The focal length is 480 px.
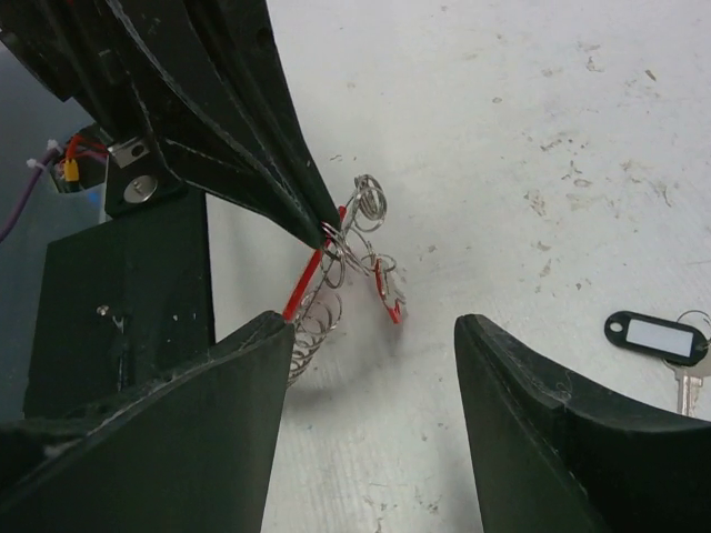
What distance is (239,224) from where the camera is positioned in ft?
1.200

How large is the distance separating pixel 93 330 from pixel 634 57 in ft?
1.454

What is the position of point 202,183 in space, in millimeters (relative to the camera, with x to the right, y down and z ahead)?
(-67, -37, 216)

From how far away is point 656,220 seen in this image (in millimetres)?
279

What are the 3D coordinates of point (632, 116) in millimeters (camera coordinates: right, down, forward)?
(193, -105, 323)

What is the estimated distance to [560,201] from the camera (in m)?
0.304

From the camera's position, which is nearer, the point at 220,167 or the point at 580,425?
the point at 580,425

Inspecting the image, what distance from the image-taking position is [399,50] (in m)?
0.424

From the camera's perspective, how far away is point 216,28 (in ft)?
0.562

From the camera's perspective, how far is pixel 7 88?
55.8 centimetres

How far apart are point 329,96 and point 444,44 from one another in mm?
110

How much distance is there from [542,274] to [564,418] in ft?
0.758

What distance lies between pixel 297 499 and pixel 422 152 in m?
0.243

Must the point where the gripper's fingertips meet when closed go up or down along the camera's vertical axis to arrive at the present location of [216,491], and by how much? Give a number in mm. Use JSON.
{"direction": "down", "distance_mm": 22}

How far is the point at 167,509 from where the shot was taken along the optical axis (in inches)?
2.68

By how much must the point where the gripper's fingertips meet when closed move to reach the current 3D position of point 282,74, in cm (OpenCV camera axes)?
(-3.3, -9.2, 3.7)

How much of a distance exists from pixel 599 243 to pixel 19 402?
0.389 m

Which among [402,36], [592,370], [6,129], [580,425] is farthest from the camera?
[6,129]

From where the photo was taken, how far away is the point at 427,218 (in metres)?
0.324

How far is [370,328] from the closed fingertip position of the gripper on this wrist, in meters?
0.146

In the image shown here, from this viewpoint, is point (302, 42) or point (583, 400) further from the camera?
point (302, 42)

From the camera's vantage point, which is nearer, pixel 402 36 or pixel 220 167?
pixel 220 167

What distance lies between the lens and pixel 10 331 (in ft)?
1.206

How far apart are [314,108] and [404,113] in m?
0.081

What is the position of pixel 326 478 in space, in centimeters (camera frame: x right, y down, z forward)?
(-1.5, 11.2, 25.6)

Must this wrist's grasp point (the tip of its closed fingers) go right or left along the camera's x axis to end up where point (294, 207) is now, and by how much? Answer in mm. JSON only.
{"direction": "left", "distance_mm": 29}

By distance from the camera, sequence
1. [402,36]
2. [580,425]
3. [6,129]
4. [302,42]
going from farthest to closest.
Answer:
[6,129] > [302,42] > [402,36] > [580,425]
